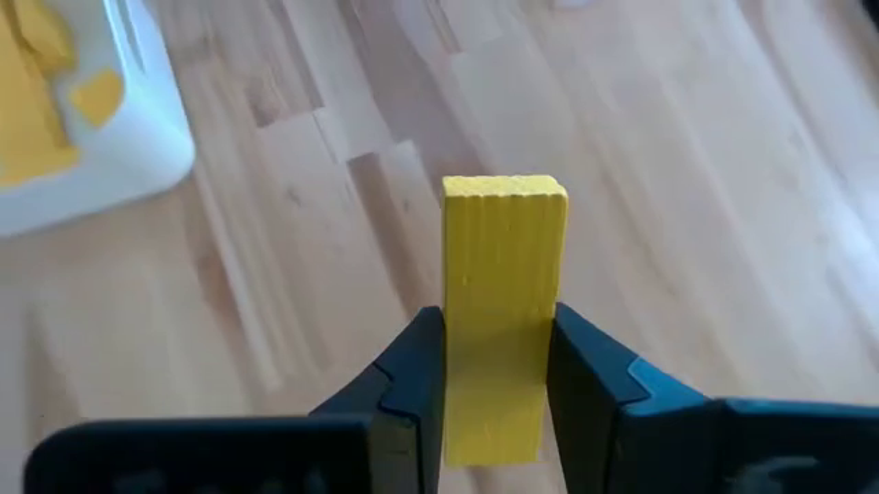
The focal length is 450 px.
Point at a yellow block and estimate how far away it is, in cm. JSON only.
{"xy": [504, 212], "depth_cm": 8.3}
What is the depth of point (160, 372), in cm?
24.8
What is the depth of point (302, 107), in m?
0.29
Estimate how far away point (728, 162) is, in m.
0.31
